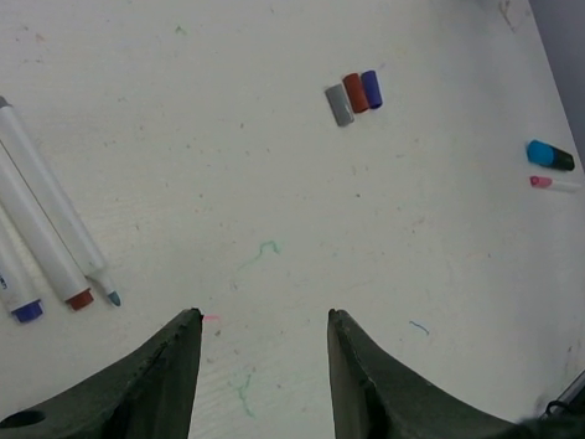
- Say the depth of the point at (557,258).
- 55.3 cm
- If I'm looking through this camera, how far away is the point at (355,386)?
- 8.7 cm
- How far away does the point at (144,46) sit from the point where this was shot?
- 28.9 cm
